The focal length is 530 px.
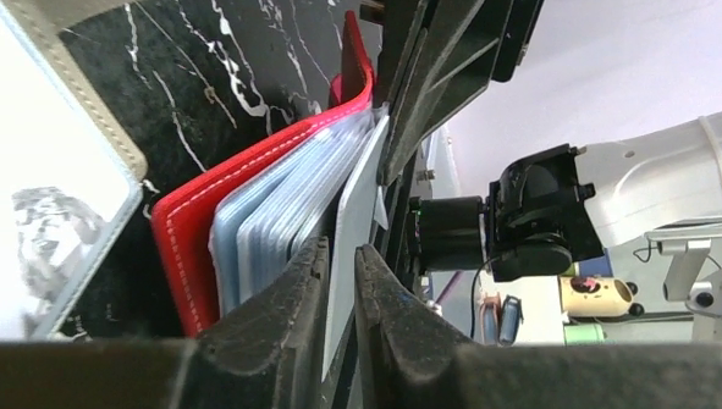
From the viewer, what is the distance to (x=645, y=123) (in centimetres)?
66.4

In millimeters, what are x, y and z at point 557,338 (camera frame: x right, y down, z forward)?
(959, 655, 2618)

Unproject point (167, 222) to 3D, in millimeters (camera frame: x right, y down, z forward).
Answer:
(-48, 5, 131)

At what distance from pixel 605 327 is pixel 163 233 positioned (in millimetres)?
3111

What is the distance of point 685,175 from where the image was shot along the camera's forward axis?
0.350 m

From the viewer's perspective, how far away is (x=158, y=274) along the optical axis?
0.156m

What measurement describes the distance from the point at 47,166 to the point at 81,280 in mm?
26

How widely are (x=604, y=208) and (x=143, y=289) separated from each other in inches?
12.53

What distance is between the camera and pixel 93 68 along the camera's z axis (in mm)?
138

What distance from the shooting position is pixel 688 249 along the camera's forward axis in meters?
0.736

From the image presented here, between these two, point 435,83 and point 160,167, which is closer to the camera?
point 160,167

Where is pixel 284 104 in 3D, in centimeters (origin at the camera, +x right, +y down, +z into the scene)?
(-3.7, -4.7, 24.8)

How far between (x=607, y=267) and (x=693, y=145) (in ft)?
9.415

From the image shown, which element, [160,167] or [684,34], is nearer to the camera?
[160,167]

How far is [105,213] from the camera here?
0.398 ft

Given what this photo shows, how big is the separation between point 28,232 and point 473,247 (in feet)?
1.168

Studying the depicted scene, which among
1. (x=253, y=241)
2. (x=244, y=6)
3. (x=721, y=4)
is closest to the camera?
(x=253, y=241)

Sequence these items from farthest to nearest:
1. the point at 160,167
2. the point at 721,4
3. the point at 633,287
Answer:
the point at 633,287, the point at 721,4, the point at 160,167

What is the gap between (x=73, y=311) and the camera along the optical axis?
12.7 centimetres

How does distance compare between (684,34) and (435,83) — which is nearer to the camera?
(435,83)

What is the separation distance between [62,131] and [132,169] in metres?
0.029

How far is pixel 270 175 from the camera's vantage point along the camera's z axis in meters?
0.152

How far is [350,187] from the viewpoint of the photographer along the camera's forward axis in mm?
159
